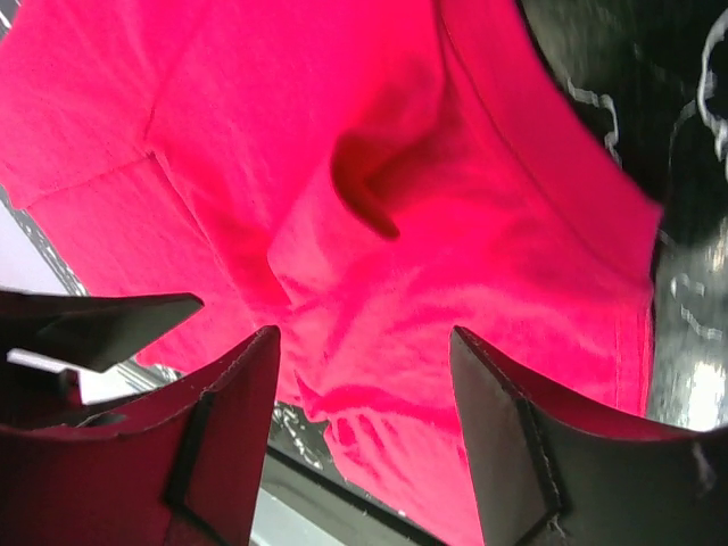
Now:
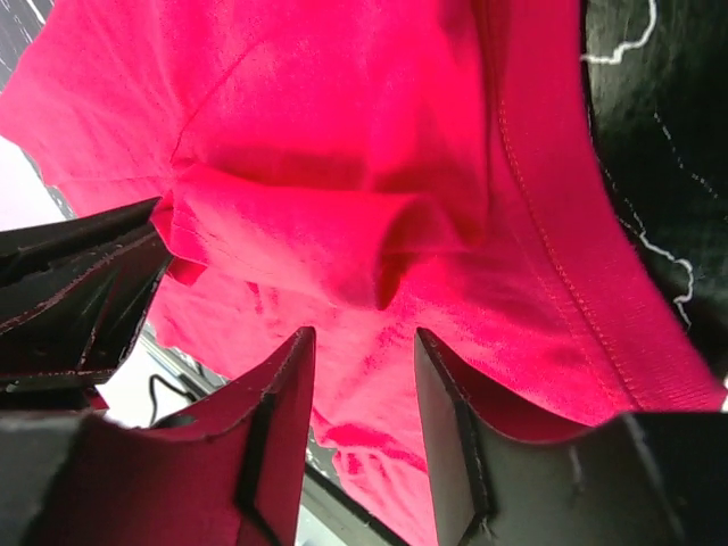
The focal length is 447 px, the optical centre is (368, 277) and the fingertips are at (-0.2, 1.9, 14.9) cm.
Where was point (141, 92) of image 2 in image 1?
[112, 72]
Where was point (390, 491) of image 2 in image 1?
[383, 456]
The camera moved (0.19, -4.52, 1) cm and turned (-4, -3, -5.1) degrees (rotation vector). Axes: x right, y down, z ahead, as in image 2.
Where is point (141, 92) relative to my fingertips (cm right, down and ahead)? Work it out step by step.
Match in image 1: (112, 72)
Lens distortion: small
With the camera's turn undone = (112, 72) rotated by (4, 3, 5.1) degrees = (154, 18)
Parallax in y = 18 - 92 = -74 px
Pixels from centre = 18 - 277 = -259 px
Depth = (focal length * move down - pixels from centre * move ahead) / parallax = (447 * (-4.52) - (-259) * 1) / (-74) = (-2020.44 - (-259)) / (-74) = -1761.44 / (-74) = 23.8 cm
Right of the camera ~ -12.2 cm
Down from the camera ~ -10.0 cm
Offset = (right, down, depth) - fingertips = (-12.2, -10.0, 23.8) - (-0.2, 1.9, 14.9) = (-12.0, -11.9, 8.9) cm
Between the fingers? no
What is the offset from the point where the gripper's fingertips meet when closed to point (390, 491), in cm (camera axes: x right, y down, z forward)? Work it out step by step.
Match in image 1: (383, 456)
Lens distortion: small
With the camera's turn undone = (383, 456) rotated by (4, 3, 5.1) degrees = (392, 423)
Parallax in y = 423 - 491 = -68 px
Pixels from centre = 423 - 277 = 146 px
Depth = (focal length * move down - pixels from centre * move ahead) / parallax = (447 * (-4.52) - 146 * 1) / (-68) = (-2020.44 - 146) / (-68) = -2166.44 / (-68) = 31.9 cm
Right of the camera = (x - centre x) * depth / focal length = (390 - 368) * 31.9 / 447 = 1.6 cm
Down from the camera = (y - centre y) * depth / focal length = (491 - 277) * 31.9 / 447 = 15.3 cm
Offset = (right, down, depth) - fingertips = (1.6, 15.3, 31.9) - (-0.2, 1.9, 14.9) = (1.8, 13.4, 17.0) cm
Between the fingers? no
